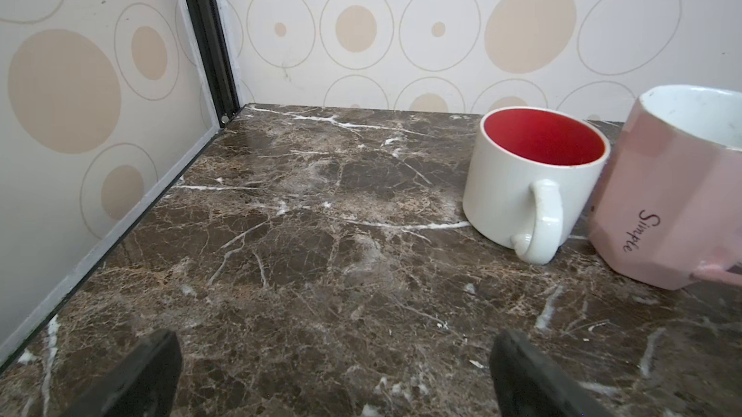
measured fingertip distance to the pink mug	8 in
